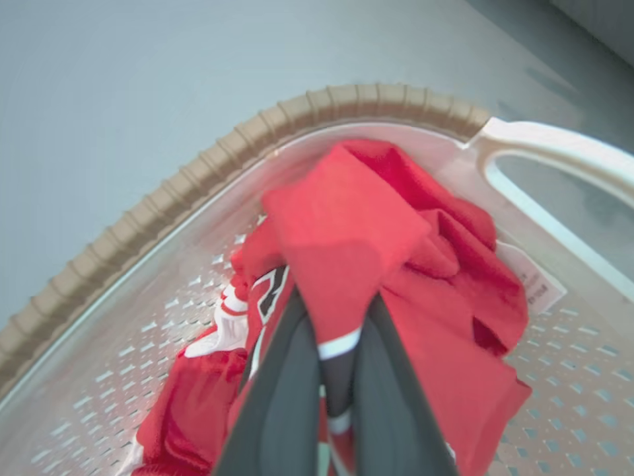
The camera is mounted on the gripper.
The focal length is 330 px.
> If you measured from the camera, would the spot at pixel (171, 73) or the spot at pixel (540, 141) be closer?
spot at pixel (540, 141)
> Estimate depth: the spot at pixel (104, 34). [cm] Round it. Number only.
26
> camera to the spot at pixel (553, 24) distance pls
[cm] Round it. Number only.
29
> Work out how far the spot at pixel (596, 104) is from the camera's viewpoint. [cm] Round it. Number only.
28
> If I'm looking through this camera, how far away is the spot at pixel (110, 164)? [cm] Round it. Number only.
24
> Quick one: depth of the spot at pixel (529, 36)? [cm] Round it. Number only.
29
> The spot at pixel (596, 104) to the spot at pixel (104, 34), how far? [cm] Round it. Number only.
44
